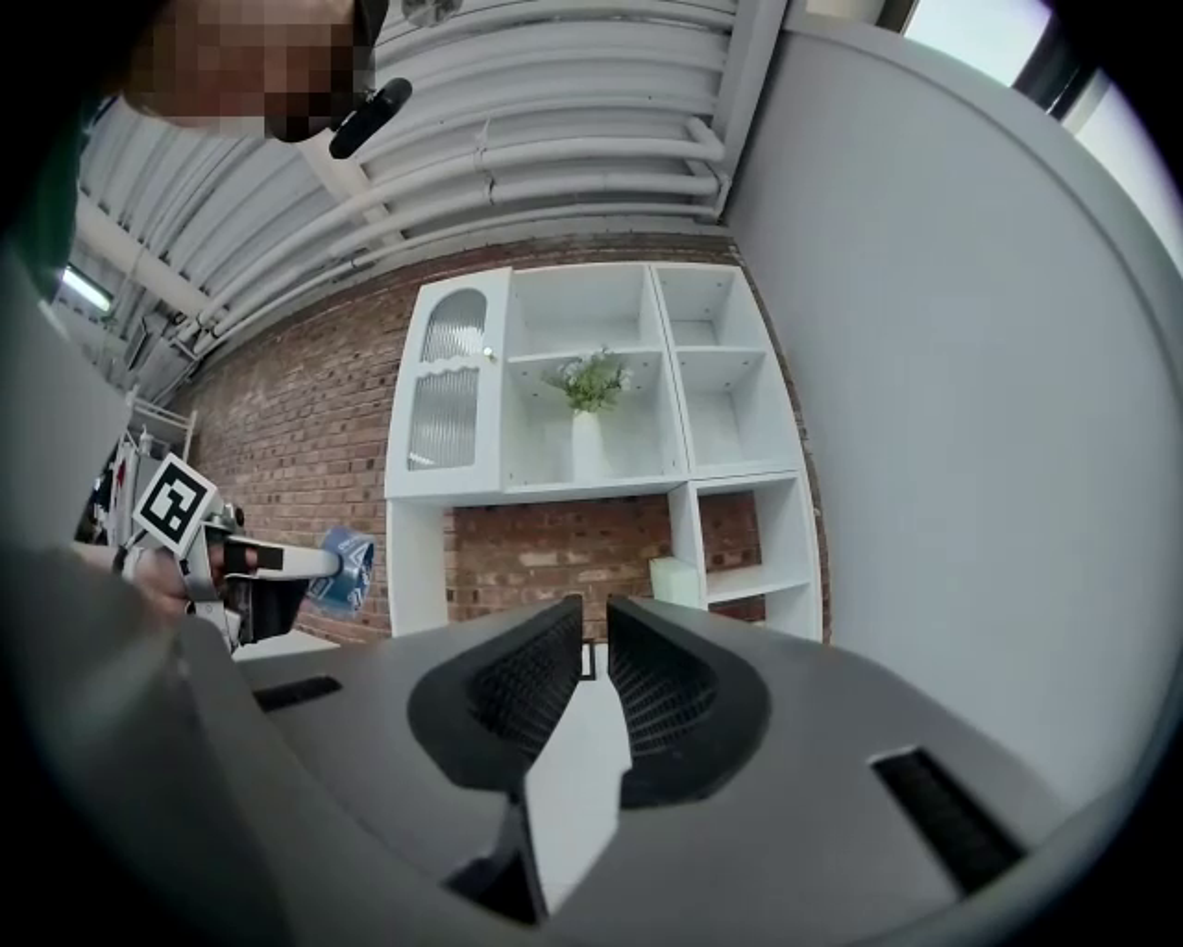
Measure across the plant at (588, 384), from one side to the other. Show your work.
Real size ≈ 15.6 cm
Opposite edges: (566, 396), (623, 367)
Size in pixels = sqrt((623 - 566)^2 + (396 - 367)^2) = 64 px
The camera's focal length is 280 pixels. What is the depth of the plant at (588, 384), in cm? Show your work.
Depth = focal length * real size / size in pixels = 280 * 15.6 / 64 = 68.2 cm
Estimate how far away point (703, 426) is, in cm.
87.8
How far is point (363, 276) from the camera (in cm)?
122.8
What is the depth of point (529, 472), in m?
0.822
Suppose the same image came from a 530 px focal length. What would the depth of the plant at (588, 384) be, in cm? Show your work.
Depth = focal length * real size / size in pixels = 530 * 15.6 / 64 = 129.2 cm
